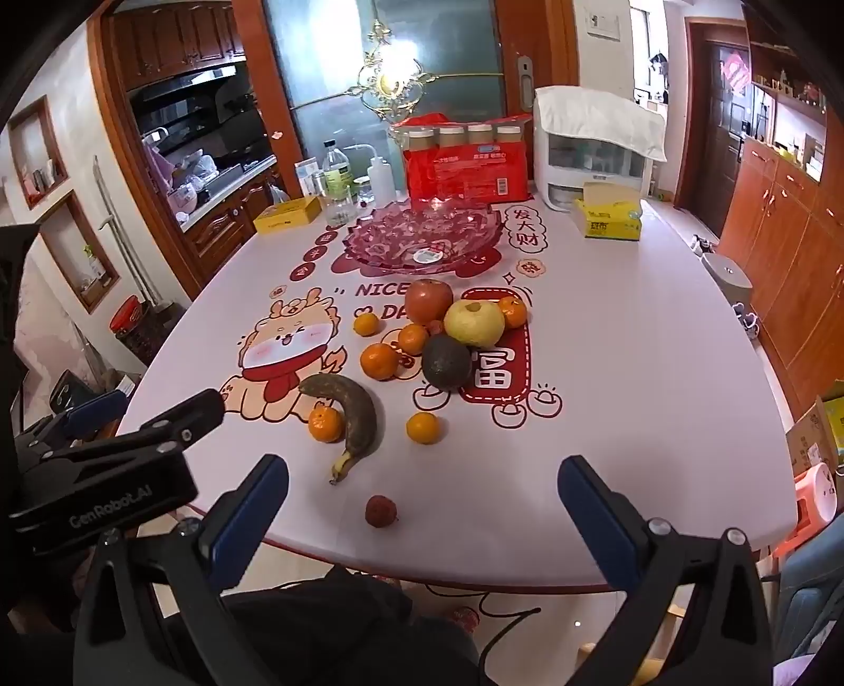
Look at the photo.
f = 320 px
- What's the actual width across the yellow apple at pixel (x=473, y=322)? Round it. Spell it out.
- Seven centimetres
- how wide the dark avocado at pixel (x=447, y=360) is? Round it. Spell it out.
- Five centimetres
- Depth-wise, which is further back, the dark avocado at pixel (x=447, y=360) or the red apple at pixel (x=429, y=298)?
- The red apple
